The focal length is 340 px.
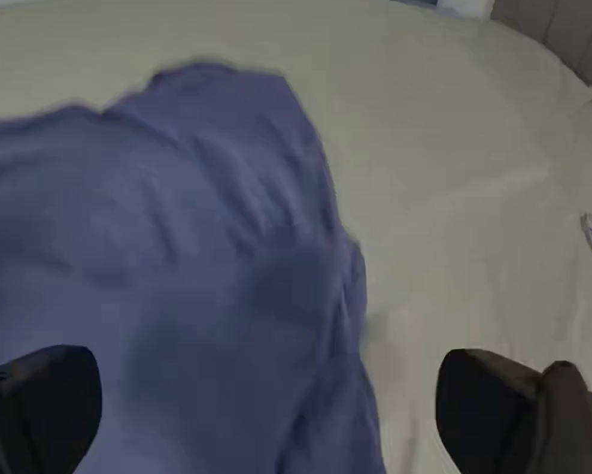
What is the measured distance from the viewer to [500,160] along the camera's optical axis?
0.360 metres

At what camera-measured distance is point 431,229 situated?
29.2 centimetres

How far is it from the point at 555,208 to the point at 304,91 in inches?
13.51

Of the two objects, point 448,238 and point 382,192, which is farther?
point 382,192

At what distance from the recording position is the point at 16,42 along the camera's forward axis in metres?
0.518

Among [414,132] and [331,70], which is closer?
[414,132]

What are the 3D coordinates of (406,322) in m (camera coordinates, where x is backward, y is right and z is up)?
(-0.239, 0.080, -0.064)

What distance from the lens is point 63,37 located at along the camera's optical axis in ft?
1.719

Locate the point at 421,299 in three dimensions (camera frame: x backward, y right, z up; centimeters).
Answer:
(-25.1, 9.7, -5.0)

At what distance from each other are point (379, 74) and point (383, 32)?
0.235 m

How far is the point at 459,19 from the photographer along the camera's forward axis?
80.0cm

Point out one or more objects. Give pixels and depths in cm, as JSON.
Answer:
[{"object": "shirt", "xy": [103, 259], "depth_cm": 22.1}]

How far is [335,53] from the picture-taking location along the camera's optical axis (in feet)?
1.644

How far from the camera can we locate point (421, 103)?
0.417 m

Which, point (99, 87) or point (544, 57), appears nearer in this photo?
point (99, 87)

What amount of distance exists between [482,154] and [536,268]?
0.510 ft

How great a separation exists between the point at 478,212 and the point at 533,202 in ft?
0.293

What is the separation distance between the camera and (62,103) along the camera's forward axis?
35.3cm
